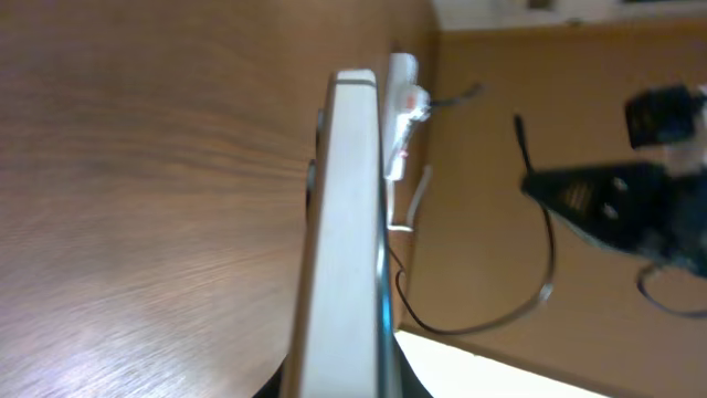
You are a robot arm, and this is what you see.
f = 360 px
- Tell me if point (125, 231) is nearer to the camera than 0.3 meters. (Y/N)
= Y
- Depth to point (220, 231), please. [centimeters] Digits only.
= 26.0
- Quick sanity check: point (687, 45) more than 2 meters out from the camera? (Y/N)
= N
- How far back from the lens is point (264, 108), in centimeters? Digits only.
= 29.0
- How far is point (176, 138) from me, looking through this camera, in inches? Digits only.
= 8.4
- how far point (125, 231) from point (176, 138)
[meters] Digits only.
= 0.061
